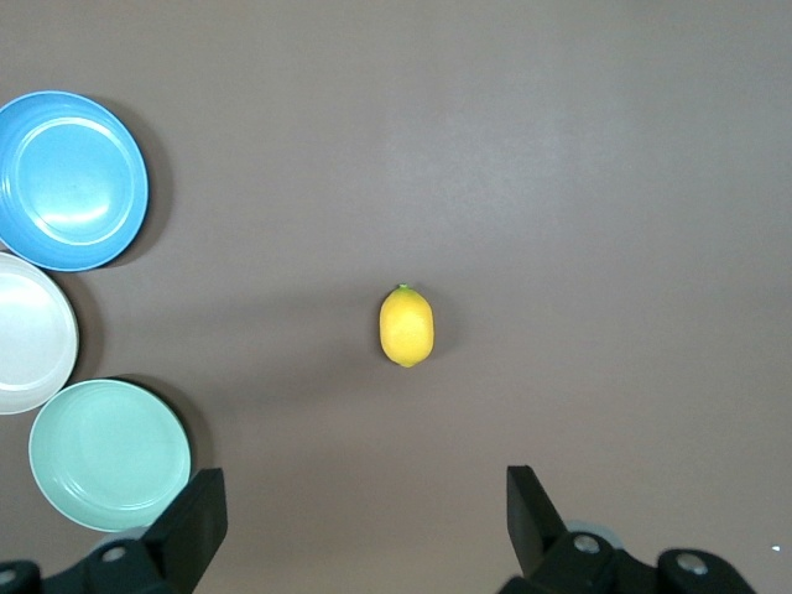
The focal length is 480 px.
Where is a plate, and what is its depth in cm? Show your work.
Location: (72, 167)
Edges: (74, 94), (74, 270)
Size in the image = 270 - 94 = 176 px
Real size ≈ 19.5 cm
Depth = focal length × real size / size in the image = 480 × 19.5 / 176 = 53.2 cm
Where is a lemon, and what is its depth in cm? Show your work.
Location: (405, 314)
Edges: (407, 285), (407, 366)
Size in the image = 366 - 285 = 81 px
Real size ≈ 9.1 cm
Depth = focal length × real size / size in the image = 480 × 9.1 / 81 = 53.9 cm
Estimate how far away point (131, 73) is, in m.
0.538
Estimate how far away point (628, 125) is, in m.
0.532
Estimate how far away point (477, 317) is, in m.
0.569
